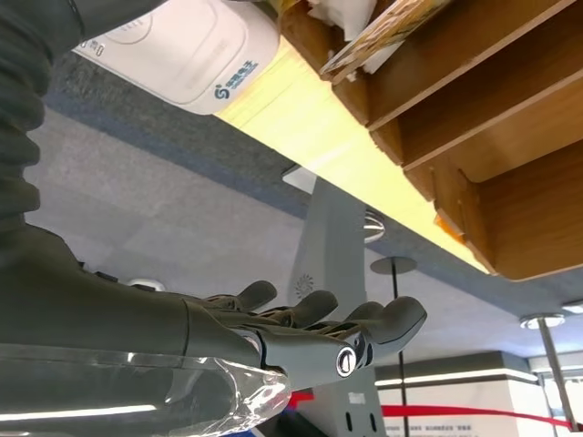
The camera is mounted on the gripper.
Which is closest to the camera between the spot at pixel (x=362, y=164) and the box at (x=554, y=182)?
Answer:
box at (x=554, y=182)
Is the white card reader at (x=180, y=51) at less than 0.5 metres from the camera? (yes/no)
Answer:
yes
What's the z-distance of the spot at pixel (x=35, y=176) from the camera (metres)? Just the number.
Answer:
1.558
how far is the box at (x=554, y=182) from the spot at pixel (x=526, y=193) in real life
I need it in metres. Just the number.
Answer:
0.013
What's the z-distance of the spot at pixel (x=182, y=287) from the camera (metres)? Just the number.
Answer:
2.424
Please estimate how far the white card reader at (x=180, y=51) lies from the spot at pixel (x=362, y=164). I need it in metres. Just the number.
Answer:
0.172
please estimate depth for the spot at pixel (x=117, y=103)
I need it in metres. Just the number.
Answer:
1.205
